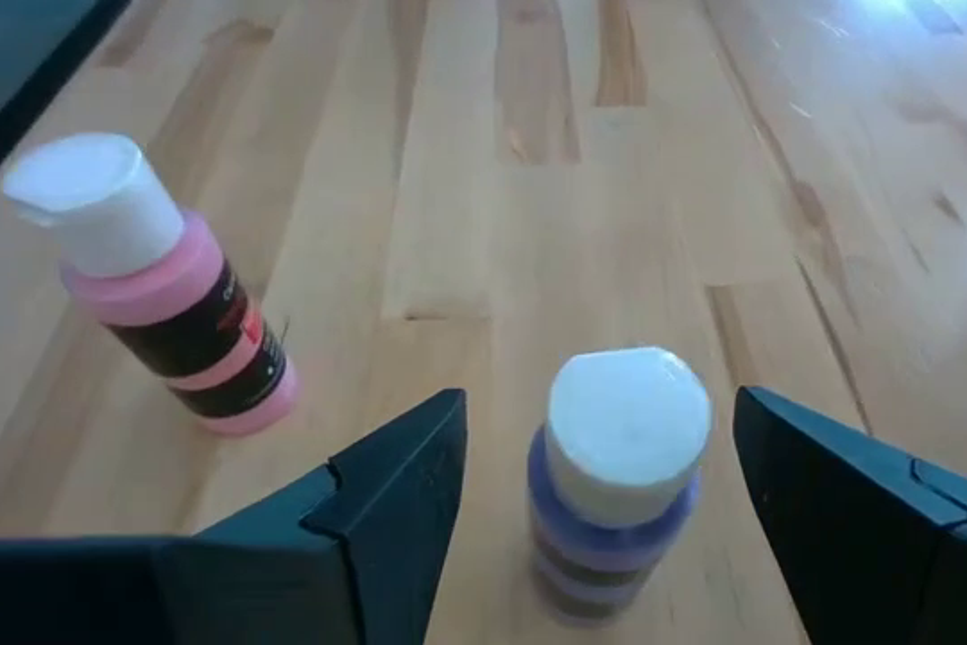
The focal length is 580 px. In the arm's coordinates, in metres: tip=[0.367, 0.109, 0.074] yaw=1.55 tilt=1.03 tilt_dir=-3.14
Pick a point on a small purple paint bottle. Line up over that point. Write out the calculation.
Small purple paint bottle: at (624, 436)
Spot straight below the gripper: (615, 419)
Gap right in the picture ≈ 0.001 m
Gap up in the picture ≈ -0.010 m
Picture right, in the arm's axes = (cos(yaw), sin(yaw)) = (cos(1.55), sin(1.55)) = (0.021, 1.000)
Picture up, in the arm's axes = (-sin(yaw), cos(yaw)) = (-1.000, 0.021)
Move = gap right × picture right + gap up × picture up = 0.001 × (0.021, 1.000) + (-0.010) × (-1.000, 0.021) = (0.010, 0.001) m
Goal = tip + move = (0.367, 0.109) + (0.010, 0.001) = (0.377, 0.110) m
Distance to move = √(0.010² + 0.001²) = 0.010 m
Lined up before moving (within 0.02 m)? 0.010 < 0.02, so yes
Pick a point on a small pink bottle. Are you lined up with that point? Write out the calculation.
Small pink bottle: at (145, 269)
Spot straight below the gripper: (615, 419)
Gap right in the picture ≈ -0.110 m
Gap up in the picture ≈ 0.042 m
Picture right, in the arm's axes = (cos(yaw), sin(yaw)) = (cos(1.55), sin(1.55)) = (0.021, 1.000)
Picture up, in the arm's axes = (-sin(yaw), cos(yaw)) = (-1.000, 0.021)
Move = gap right × picture right + gap up × picture up = -0.110 × (0.021, 1.000) + 0.042 × (-1.000, 0.021) = (-0.044, -0.109) m
Goal = tip + move = (0.367, 0.109) + (-0.044, -0.109) = (0.323, 0.000) m
Distance to move = √((-0.044)² + (-0.109)²) = 0.118 m
Lined up (within 0.02 m)? 0.118 ≥ 0.02, so no
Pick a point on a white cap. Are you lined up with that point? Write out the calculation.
White cap: at (83, 187)
Spot straight below the gripper: (615, 419)
Gap right in the picture ≈ -0.113 m
Gap up in the picture ≈ 0.046 m
Picture right, in the arm's axes = (cos(yaw), sin(yaw)) = (cos(1.55), sin(1.55)) = (0.021, 1.000)
Picture up, in the arm's axes = (-sin(yaw), cos(yaw)) = (-1.000, 0.021)
Move = gap right × picture right + gap up × picture up = -0.113 × (0.021, 1.000) + 0.046 × (-1.000, 0.021) = (-0.048, -0.112) m
Goal = tip + move = (0.367, 0.109) + (-0.048, -0.112) = (0.319, -0.003) m
Distance to move = √((-0.048)² + (-0.112)²) = 0.122 m
Lined up (within 0.02 m)? 0.122 ≥ 0.02, so no
